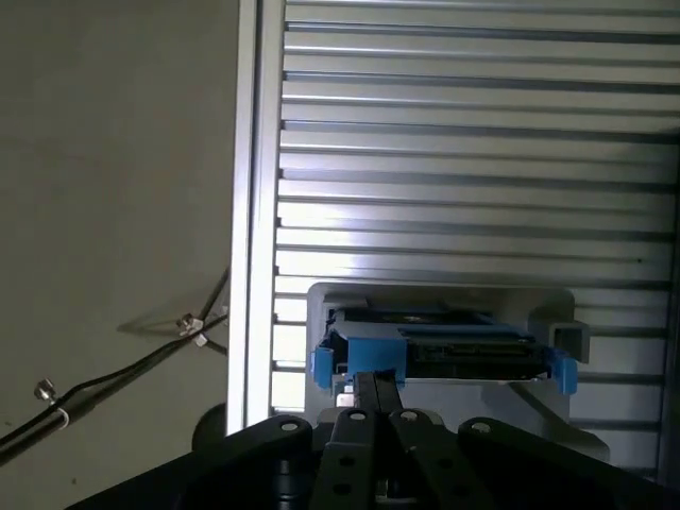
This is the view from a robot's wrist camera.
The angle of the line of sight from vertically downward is 1°.
